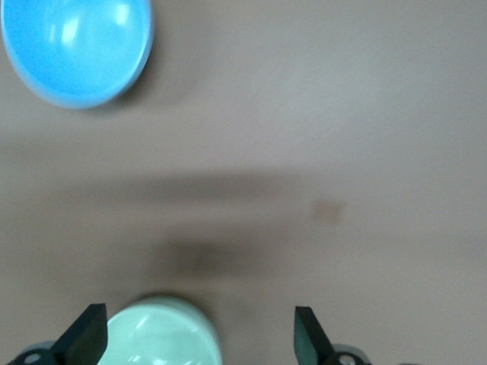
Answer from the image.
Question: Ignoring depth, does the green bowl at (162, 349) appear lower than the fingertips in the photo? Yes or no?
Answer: Yes

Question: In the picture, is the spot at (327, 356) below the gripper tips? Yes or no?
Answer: Yes

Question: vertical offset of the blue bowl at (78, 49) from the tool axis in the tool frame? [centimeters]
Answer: Up 18.7 centimeters

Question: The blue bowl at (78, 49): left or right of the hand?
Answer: Left

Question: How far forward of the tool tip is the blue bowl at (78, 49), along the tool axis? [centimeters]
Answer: About 17.7 centimeters

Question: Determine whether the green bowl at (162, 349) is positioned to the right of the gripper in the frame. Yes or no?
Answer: No

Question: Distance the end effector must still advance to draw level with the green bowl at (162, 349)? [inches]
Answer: About 7.1 inches

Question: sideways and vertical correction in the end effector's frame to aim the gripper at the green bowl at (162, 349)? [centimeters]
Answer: Left 5.7 centimeters, down 13.5 centimeters

